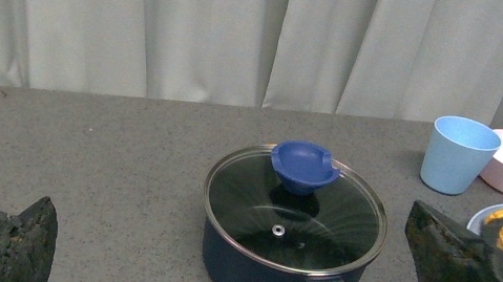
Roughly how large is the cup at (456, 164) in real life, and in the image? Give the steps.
Real size ~ 10.4 cm
Edge pixels: (447, 193), (472, 120)
Size in the image = sqrt((472 - 447)**2 + (193 - 120)**2) = 77 px
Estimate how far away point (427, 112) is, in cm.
70.5
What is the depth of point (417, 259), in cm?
9.4
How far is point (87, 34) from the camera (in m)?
0.657
